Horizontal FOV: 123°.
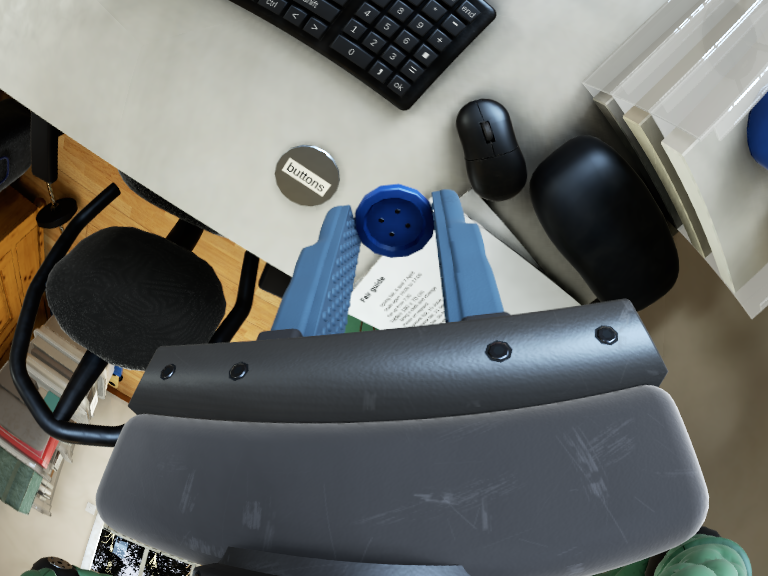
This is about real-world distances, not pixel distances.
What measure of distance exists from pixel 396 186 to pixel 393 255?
32 mm

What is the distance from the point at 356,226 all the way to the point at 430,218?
3.1 cm

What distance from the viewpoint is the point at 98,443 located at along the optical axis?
41.5 centimetres

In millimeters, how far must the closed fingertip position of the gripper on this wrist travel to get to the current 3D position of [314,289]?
60

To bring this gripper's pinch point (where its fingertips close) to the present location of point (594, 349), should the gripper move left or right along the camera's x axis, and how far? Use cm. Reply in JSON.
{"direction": "right", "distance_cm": 3.2}

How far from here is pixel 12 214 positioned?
1032mm

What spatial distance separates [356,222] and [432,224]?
31 mm

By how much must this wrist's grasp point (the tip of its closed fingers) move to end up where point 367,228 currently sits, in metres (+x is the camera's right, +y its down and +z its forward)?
(-0.011, 0.005, 0.000)

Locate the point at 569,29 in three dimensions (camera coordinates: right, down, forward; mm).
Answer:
(180, -251, 251)

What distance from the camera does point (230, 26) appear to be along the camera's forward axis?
0.267 meters

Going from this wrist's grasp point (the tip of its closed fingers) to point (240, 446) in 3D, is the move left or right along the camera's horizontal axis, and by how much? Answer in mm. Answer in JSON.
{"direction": "left", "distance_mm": 29}

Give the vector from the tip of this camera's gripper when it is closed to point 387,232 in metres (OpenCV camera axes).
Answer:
(-0.003, 0.006, 0.001)

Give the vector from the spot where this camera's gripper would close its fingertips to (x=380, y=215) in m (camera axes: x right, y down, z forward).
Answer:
(-0.006, 0.000, -0.004)

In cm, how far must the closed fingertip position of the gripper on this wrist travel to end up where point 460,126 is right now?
21.7

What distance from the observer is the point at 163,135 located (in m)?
0.342

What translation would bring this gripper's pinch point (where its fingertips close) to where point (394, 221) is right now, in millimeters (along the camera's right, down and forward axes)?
(0, 2, -3)

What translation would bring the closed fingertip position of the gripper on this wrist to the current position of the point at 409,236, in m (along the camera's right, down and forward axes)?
(0.006, 0.008, 0.002)

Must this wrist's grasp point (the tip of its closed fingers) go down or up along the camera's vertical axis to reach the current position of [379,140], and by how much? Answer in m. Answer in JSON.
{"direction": "up", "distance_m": 0.122}

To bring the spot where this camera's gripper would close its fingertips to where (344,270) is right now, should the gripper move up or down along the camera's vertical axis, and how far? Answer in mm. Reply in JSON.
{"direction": "down", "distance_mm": 24}

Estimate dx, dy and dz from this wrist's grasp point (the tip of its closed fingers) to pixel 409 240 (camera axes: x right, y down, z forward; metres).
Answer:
(0.006, 0.009, 0.003)
